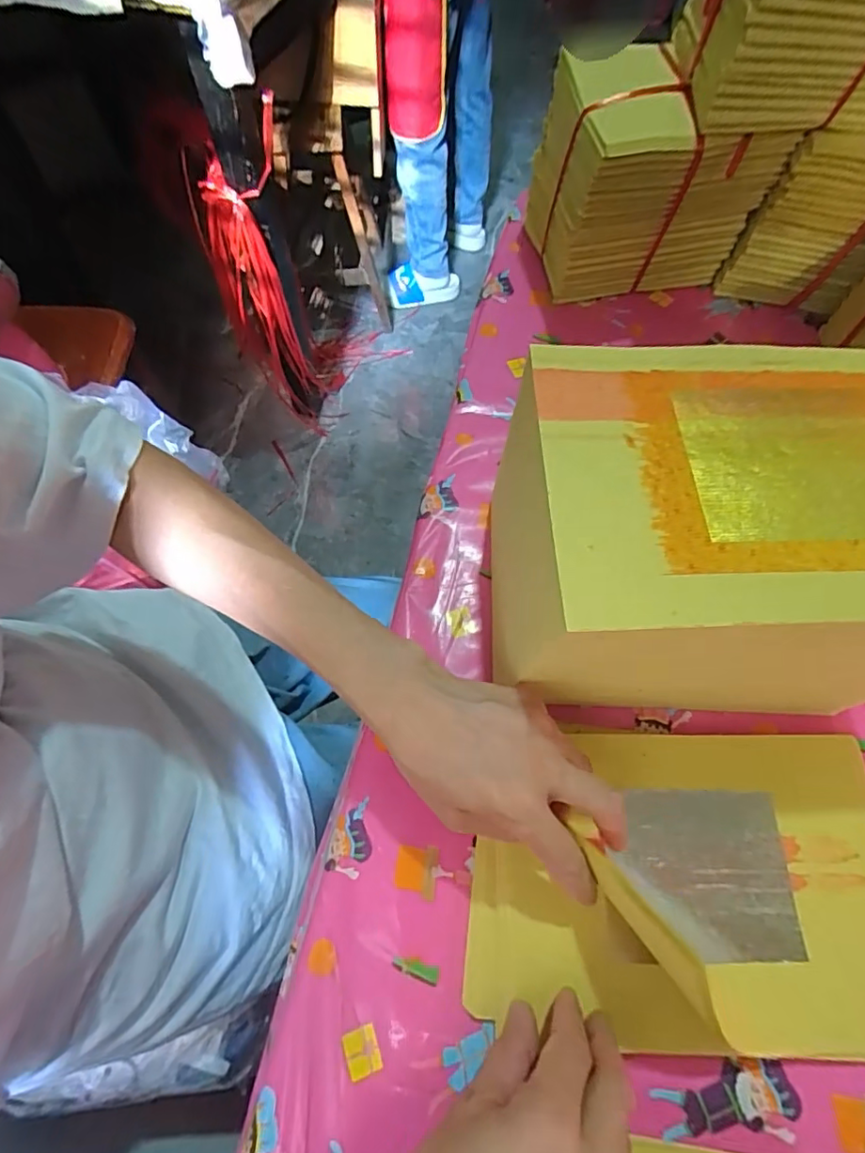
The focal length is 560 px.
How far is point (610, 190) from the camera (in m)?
0.45
